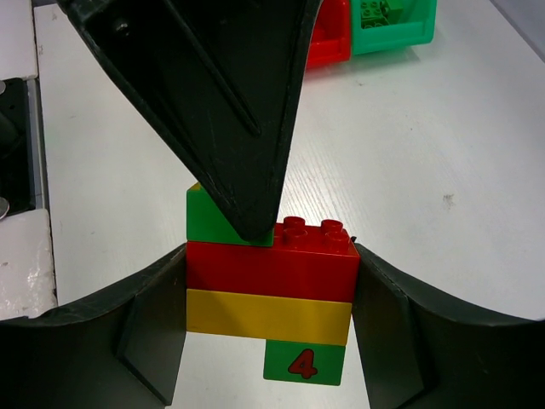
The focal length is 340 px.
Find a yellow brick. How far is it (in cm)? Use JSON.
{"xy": [295, 319], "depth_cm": 12.4}
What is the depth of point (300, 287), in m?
0.123
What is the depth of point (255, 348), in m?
0.318
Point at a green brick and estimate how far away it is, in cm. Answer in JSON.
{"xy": [326, 358], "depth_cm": 12.7}
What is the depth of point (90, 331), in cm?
6.4
